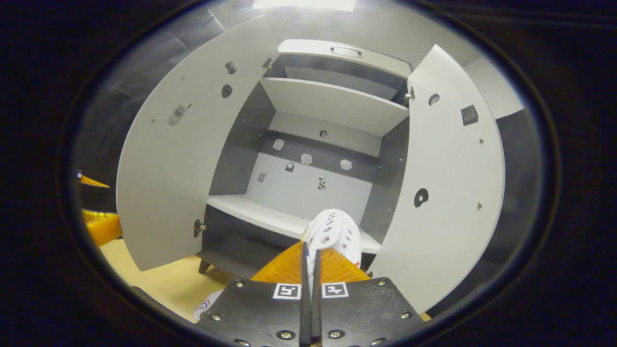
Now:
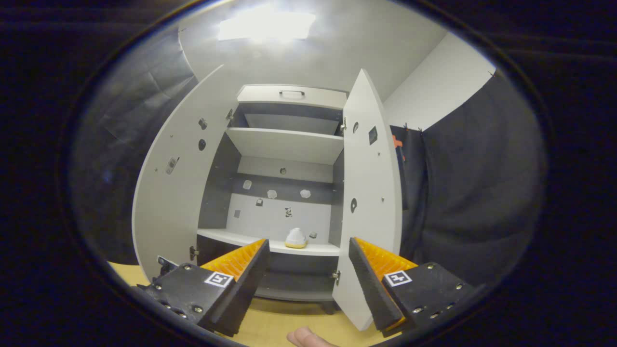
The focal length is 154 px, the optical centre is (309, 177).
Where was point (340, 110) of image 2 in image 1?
[404, 78]
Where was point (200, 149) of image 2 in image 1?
[224, 96]
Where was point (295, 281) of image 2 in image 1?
hidden
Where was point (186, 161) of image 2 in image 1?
[201, 109]
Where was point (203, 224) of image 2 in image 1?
[217, 189]
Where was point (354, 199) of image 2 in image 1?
[423, 190]
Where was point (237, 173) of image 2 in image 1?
[268, 130]
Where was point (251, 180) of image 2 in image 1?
[284, 140]
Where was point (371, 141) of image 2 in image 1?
[466, 122]
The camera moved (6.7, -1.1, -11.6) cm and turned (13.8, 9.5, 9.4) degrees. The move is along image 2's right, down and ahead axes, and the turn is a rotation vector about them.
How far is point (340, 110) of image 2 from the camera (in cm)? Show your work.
In image 1: (404, 78)
Lens distortion: too large to triangulate
Estimated depth ≈ 61.5 cm
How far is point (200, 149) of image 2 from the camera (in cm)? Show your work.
In image 1: (224, 96)
Lens distortion: too large to triangulate
Estimated depth ≈ 39.2 cm
